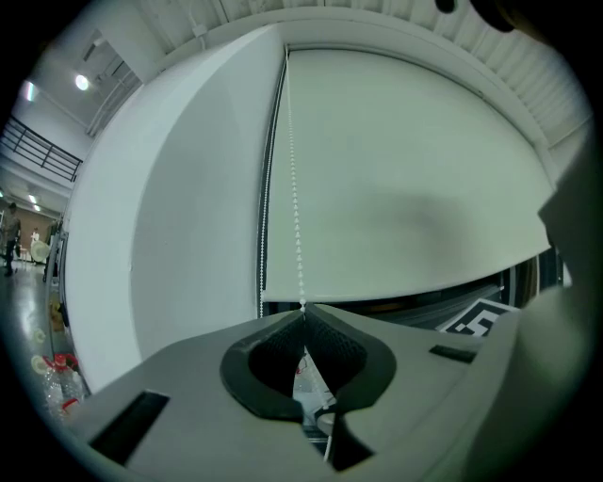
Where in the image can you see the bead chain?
[295,188]

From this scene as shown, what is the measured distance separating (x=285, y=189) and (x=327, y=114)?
25.5cm

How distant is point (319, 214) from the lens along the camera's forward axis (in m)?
0.263

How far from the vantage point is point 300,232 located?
10.29 inches

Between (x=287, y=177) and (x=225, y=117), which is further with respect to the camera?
(x=287, y=177)

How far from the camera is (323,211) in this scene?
0.863 ft

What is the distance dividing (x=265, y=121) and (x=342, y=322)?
451mm

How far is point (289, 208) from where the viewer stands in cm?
27.4

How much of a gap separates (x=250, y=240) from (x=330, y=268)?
162 mm

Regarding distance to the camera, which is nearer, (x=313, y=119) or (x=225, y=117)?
(x=225, y=117)

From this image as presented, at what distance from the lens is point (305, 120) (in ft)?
1.011

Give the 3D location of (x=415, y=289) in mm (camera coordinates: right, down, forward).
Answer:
(213, 94, 215)

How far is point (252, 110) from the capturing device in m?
0.243

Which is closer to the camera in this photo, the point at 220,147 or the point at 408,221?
the point at 220,147

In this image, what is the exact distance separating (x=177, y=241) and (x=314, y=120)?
0.395 m

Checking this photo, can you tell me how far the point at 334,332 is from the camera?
72mm

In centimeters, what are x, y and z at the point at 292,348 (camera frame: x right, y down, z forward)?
(-0.6, 7.4, 8.2)

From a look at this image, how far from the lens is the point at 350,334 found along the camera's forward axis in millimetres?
63
